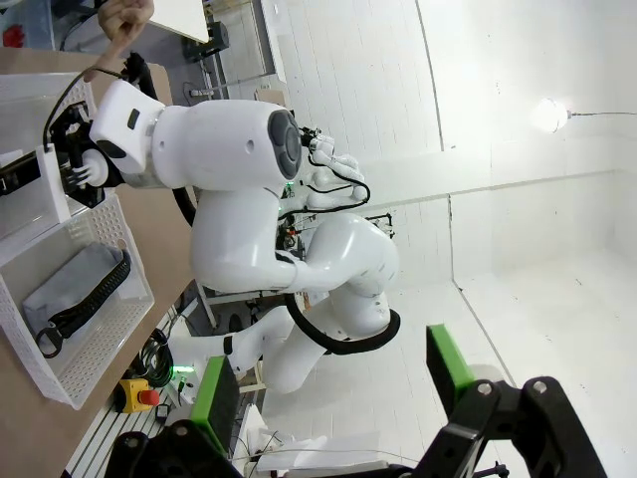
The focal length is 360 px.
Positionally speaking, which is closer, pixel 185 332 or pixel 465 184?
pixel 185 332

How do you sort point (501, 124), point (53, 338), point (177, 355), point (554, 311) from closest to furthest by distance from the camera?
1. point (53, 338)
2. point (177, 355)
3. point (554, 311)
4. point (501, 124)

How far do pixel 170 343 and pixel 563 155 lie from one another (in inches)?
156.13

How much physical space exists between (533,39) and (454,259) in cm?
253.4

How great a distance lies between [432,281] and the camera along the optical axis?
3867 mm

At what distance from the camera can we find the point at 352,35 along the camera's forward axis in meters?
3.03

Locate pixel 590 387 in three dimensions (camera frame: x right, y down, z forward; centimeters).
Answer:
(191.8, 101.4, 190.4)

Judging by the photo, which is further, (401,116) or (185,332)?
(401,116)

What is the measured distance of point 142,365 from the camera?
79.6 cm

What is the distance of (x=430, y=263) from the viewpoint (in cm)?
379.4

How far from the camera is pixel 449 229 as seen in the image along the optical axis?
11.927 feet

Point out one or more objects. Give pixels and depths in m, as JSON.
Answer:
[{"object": "emergency stop button", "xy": [139, 392], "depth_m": 0.698}]

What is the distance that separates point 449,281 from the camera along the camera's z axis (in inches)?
151.20

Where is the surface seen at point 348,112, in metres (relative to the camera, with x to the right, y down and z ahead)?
(0.276, -1.276, 3.319)

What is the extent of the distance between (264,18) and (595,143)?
3684 millimetres

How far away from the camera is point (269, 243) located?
400mm

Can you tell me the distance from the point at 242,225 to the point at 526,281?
12.401ft

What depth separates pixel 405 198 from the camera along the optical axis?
3.57m
